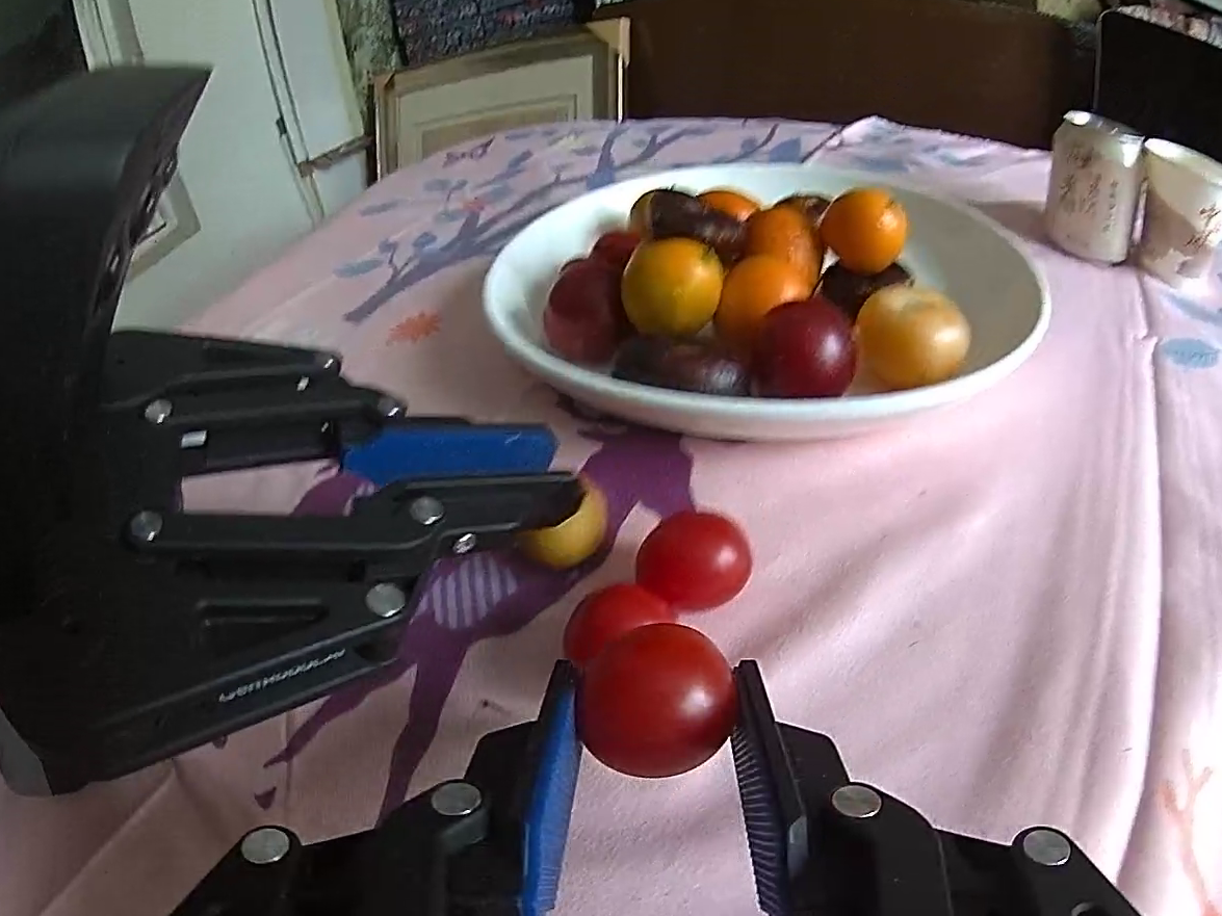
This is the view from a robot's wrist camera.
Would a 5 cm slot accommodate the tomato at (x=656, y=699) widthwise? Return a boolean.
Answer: true
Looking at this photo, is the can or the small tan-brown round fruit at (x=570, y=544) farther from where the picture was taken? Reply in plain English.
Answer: The can, it's more distant.
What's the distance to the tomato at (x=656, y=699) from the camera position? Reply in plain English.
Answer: Estimated at 10.5 cm.
